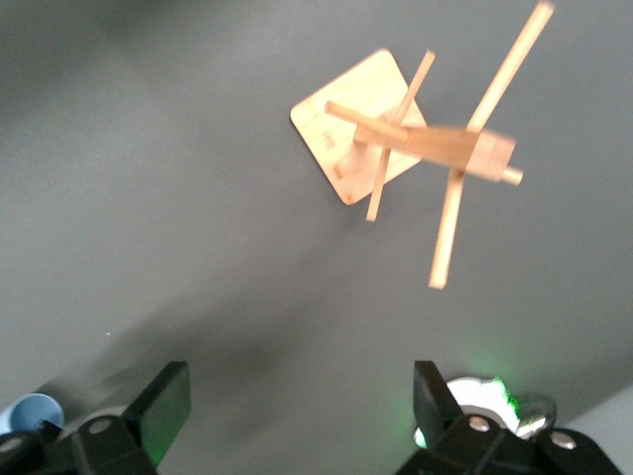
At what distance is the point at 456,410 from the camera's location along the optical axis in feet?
0.380

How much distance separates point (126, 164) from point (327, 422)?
0.546 meters

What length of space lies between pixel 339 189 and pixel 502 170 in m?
0.346

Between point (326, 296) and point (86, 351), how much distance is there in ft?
1.279

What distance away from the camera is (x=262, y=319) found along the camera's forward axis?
0.619 m

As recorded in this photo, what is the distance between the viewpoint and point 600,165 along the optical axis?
61.4 cm

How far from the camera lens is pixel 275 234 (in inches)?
22.86

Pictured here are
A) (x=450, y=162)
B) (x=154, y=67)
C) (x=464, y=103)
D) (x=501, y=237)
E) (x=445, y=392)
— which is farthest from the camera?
(x=501, y=237)

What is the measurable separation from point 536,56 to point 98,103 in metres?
0.616

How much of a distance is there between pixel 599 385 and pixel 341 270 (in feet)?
1.927

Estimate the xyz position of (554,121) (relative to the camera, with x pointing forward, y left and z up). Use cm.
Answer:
(58.3, -36.2, 18.1)

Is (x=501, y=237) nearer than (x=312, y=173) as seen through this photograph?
No

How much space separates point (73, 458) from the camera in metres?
0.099

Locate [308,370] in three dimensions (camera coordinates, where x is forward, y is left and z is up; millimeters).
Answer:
(657, 19, -226)

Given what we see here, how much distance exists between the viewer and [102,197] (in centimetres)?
53.5

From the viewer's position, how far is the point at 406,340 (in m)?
0.664

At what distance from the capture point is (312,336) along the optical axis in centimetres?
64.0

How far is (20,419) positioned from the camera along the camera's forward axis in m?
0.584

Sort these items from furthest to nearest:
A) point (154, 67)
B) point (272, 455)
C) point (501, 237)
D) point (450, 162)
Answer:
point (272, 455), point (501, 237), point (154, 67), point (450, 162)

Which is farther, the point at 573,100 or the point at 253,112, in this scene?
the point at 573,100

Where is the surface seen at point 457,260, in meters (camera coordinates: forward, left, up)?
(0.632, -0.228, -0.036)

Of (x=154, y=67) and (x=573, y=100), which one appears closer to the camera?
(x=154, y=67)

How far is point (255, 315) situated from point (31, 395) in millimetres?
376
